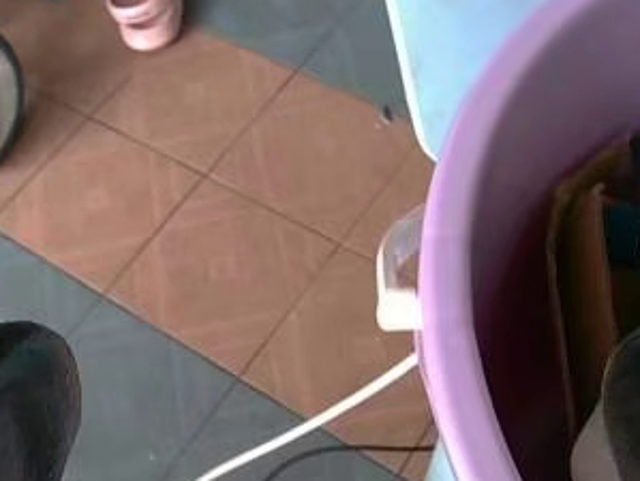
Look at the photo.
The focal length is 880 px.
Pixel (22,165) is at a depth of 106.2 cm.
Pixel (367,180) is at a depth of 100.1 cm.
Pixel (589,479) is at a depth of 27.4 cm.
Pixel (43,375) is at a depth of 9.1 cm.
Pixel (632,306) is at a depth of 31.7 cm.
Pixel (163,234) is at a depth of 99.3 cm.
